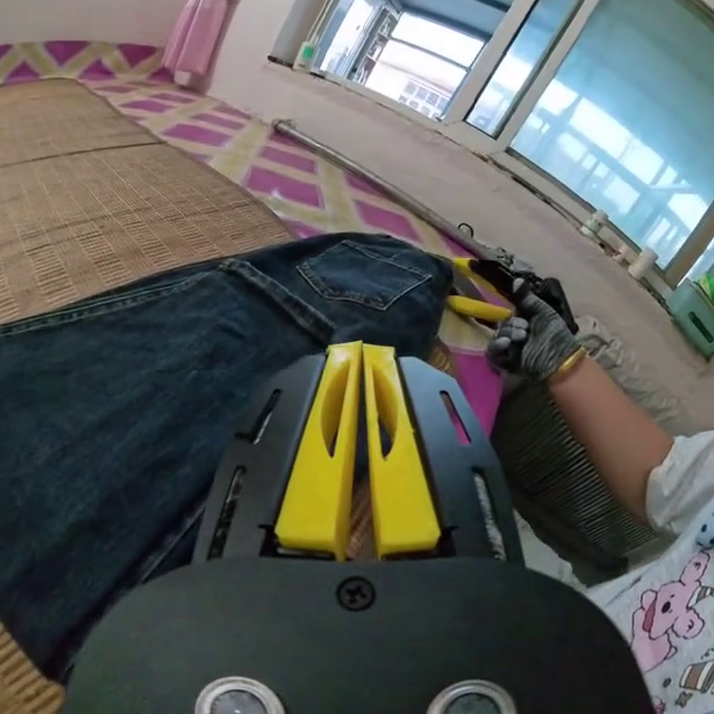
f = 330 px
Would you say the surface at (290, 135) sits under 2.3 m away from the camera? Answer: Yes
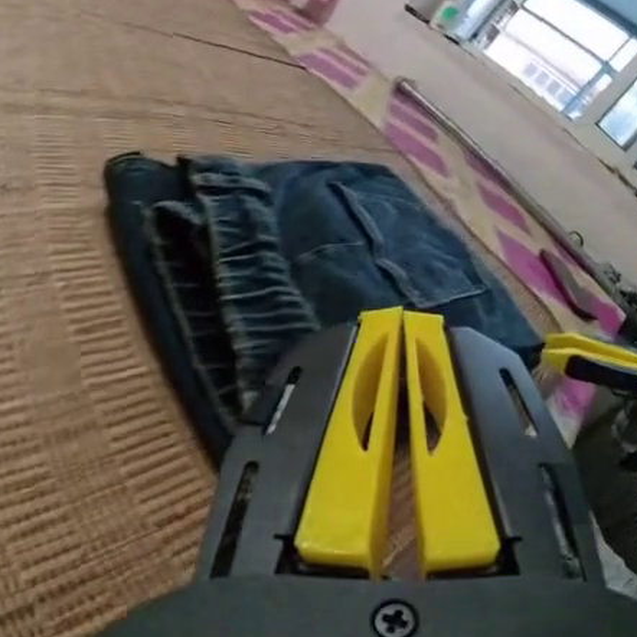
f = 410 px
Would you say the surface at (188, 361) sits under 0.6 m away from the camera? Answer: Yes
